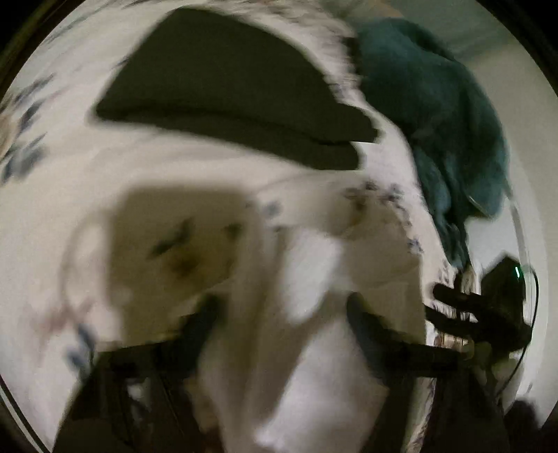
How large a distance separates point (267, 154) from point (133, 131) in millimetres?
144

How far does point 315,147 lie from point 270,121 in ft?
0.227

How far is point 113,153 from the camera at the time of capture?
0.439ft

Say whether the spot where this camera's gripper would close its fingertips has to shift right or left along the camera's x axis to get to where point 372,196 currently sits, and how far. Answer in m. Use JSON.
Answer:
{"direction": "right", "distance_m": 0.150}

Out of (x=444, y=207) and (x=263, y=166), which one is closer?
(x=263, y=166)

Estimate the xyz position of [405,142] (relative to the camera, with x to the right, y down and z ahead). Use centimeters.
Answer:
(33.8, -25.3, 46.0)

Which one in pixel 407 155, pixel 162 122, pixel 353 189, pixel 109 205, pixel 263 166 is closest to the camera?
pixel 109 205

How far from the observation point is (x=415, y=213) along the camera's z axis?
1.369 feet

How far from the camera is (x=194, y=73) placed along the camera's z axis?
167mm

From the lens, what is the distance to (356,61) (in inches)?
15.18

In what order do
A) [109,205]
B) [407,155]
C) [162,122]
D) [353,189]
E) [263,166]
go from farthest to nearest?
[407,155]
[353,189]
[263,166]
[162,122]
[109,205]

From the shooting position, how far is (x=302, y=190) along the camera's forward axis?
0.239 meters

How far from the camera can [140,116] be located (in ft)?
0.475

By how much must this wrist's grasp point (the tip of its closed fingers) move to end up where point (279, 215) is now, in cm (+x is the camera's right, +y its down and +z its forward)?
(0.0, -5.7, 8.4)

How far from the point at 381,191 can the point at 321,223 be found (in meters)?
0.177

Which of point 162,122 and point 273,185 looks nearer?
point 162,122

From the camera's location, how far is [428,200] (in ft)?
1.481

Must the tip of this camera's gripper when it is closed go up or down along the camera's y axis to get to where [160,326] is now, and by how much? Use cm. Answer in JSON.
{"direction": "down", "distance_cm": 3.3}

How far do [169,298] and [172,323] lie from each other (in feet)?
0.067

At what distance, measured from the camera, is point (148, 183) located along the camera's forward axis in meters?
0.150

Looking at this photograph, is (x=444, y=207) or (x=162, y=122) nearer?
(x=162, y=122)

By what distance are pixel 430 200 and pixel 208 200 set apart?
1.762 ft

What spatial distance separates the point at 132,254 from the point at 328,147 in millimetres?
252

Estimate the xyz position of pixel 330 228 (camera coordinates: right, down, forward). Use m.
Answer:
(0.060, -0.010, 0.249)

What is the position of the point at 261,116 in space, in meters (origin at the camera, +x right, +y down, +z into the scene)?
(-0.019, -0.128, 0.201)

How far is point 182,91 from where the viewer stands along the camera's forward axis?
15.9 cm

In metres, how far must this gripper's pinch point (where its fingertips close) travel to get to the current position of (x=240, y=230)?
0.079
